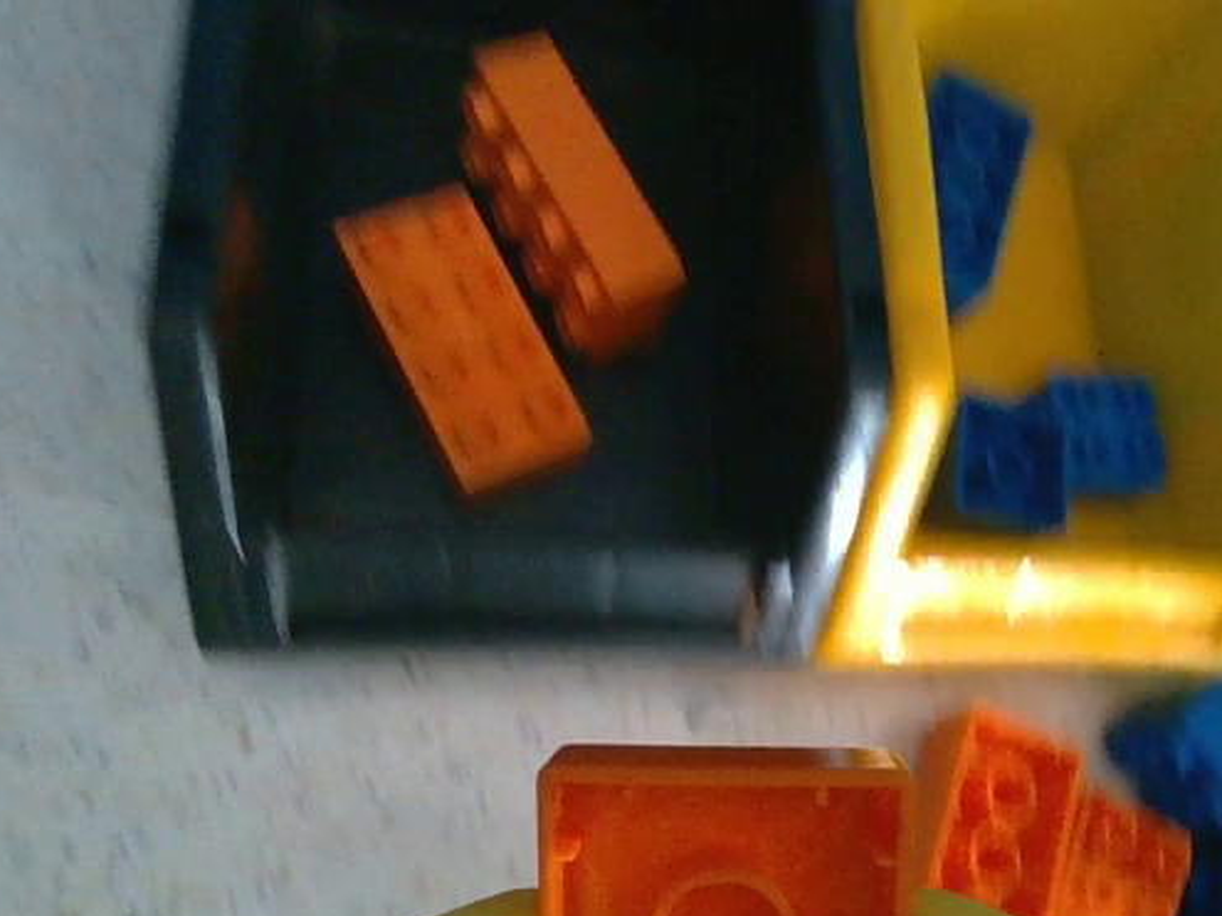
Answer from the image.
Moving a pointer leftward across the image, is the orange lego at (477,364) reached after the orange brick at (1124,877)?
=> Yes.
Exchanging the orange lego at (477,364) with the orange brick at (1124,877), does the orange brick at (1124,877) travel toward the image's left or right side?
=> Left.
